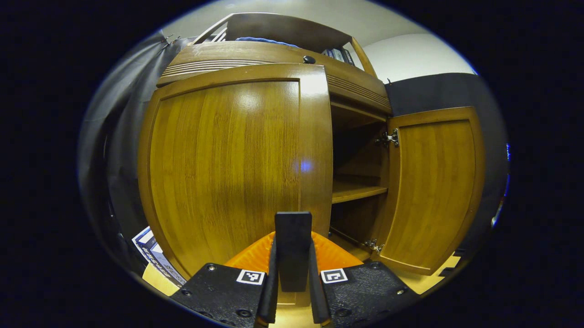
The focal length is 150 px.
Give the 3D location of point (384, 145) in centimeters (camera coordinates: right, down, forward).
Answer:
(25.7, -6.5, 34.0)

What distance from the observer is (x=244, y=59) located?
18.0 centimetres

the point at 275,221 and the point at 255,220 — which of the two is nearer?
the point at 275,221

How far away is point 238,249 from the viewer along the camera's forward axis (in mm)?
128

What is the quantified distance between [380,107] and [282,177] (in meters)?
0.331

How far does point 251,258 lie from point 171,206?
12.1cm

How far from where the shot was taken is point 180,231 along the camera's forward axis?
0.394 ft

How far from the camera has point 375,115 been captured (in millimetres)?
303

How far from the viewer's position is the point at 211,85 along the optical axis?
0.443 ft

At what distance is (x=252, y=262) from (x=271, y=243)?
0.103ft

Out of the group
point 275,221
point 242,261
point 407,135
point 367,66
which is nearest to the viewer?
point 242,261

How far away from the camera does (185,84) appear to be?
0.128 metres

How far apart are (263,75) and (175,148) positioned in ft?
0.471

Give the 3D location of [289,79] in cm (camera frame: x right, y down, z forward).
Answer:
(-0.3, -11.6, 14.4)

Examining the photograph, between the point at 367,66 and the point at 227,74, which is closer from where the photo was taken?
the point at 227,74

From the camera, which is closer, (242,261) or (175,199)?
(242,261)

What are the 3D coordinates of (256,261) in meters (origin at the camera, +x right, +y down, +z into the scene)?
(-0.025, 0.076, 0.079)

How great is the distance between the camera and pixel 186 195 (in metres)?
0.126

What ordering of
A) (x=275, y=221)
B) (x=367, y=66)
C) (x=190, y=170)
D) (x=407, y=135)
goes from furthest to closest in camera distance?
1. (x=367, y=66)
2. (x=407, y=135)
3. (x=190, y=170)
4. (x=275, y=221)

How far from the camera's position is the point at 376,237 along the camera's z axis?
1.170 ft

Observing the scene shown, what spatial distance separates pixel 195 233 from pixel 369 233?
0.488 meters

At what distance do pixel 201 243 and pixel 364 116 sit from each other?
41.3 centimetres

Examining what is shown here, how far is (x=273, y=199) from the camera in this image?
137 millimetres
